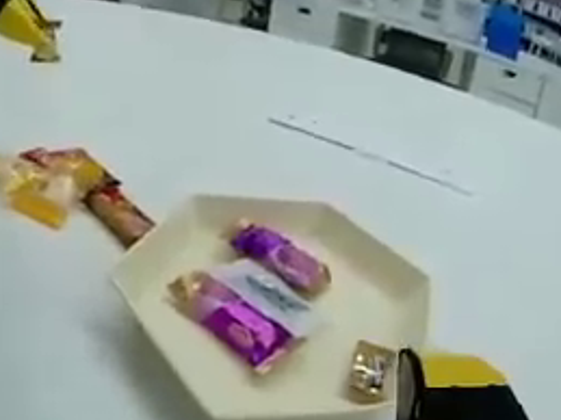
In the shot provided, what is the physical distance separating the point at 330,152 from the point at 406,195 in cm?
11.6

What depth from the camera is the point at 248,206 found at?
0.363m

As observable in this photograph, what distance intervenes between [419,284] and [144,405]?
0.206 m

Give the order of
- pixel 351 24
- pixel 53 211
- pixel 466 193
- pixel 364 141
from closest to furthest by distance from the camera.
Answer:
1. pixel 53 211
2. pixel 466 193
3. pixel 364 141
4. pixel 351 24

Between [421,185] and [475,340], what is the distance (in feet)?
0.827

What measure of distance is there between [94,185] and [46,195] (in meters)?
0.045

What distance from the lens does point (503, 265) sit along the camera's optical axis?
426 mm

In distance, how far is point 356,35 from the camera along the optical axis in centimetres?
274.8

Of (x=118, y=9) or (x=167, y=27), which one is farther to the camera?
(x=118, y=9)

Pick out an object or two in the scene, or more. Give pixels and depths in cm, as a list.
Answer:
- loose snacks [66,189]: 33.8 cm
- tray [196,351]: 25.6 cm

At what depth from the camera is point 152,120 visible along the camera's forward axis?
1.767 feet

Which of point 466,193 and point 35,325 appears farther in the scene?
point 466,193

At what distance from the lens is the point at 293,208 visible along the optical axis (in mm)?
375

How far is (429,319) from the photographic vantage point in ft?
0.923

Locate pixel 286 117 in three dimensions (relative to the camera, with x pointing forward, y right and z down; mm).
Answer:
(635, 11, -127)

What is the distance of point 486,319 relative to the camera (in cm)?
34.9

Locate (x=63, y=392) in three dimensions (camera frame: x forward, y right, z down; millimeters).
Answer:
(211, -107, 102)

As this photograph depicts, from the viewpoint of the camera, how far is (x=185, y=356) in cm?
25.1
